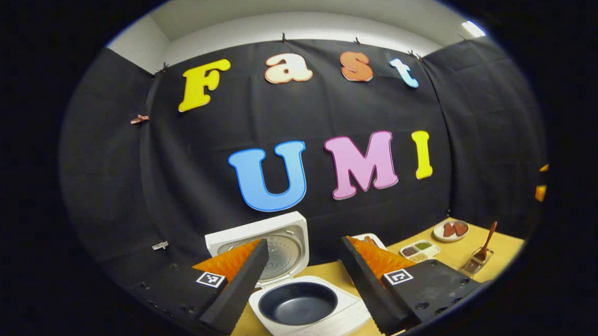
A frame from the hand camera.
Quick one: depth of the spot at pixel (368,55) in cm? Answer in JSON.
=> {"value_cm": 68.3}
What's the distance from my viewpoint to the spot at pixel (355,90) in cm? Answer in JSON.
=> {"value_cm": 68.5}
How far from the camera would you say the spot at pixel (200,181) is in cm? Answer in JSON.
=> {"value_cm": 62.7}
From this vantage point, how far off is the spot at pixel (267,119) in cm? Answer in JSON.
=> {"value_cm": 65.9}
